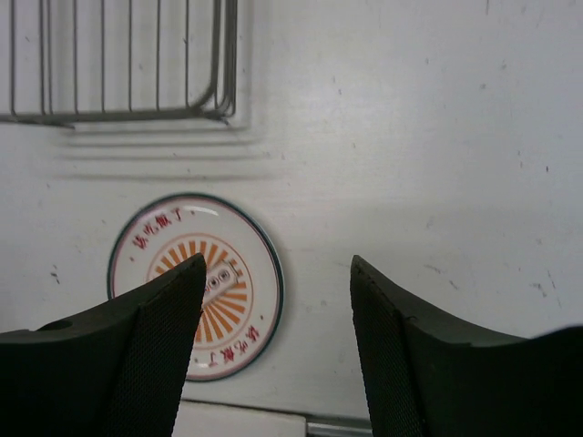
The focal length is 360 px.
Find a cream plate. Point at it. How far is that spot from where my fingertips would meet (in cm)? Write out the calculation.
Where the fingertips would meet: at (276, 263), depth ≈ 14.9 cm
Cream plate: at (178, 227), depth ≈ 34.7 cm
Ahead = object depth - fingertip depth = 34.7 - 14.9 = 19.8 cm
Right of the fingertips ≈ -10.4 cm
Down from the fingertips ≈ -1.3 cm
Straight-line distance = √(ahead² + right² + down²) = √(19.8² + (-10.4)² + (-1.3)²) = 22.4 cm
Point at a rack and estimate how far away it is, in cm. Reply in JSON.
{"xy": [104, 61], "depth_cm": 36.9}
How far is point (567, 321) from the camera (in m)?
0.290
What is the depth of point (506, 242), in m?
0.298
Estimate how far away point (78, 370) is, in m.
0.061
